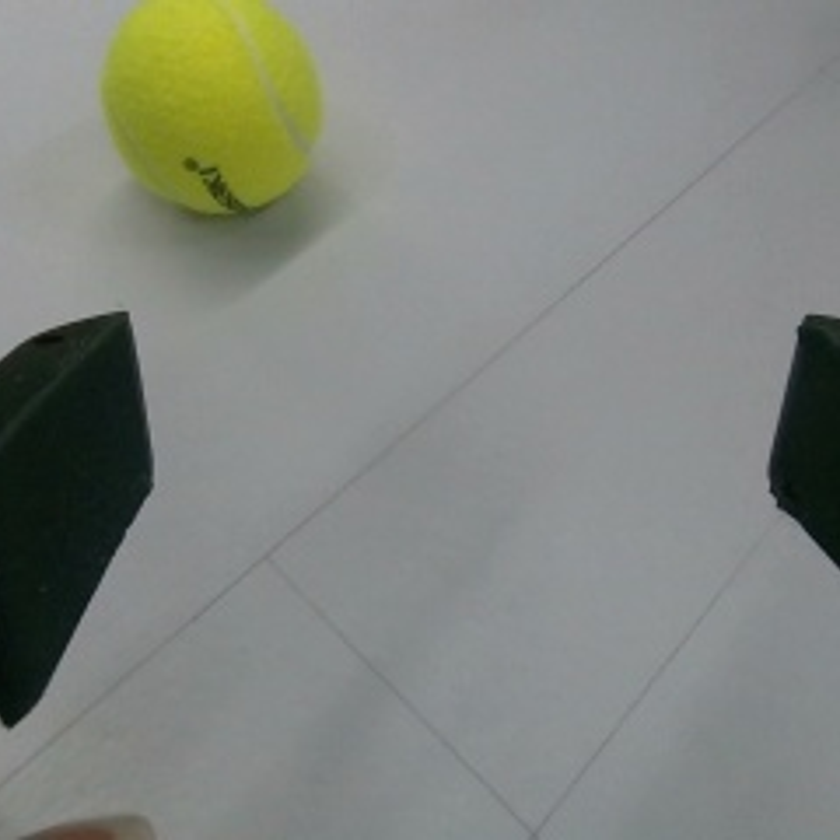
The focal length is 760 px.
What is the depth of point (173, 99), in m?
0.208
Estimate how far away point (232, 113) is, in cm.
21.2
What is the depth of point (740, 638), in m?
0.197
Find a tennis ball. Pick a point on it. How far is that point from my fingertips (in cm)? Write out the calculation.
Where the fingertips would meet: at (446, 387), depth ~ 10.8 cm
Tennis ball: at (208, 89), depth ~ 20.9 cm
Forward = object depth - fingertip depth = 20.9 - 10.8 = 10.1 cm
Right of the fingertips ~ -6.1 cm
Down from the fingertips ~ -8.7 cm
Distance = sqrt(forward**2 + right**2 + down**2) = sqrt(10.1**2 + (-6.1)**2 + (-8.7)**2) = 14.7 cm
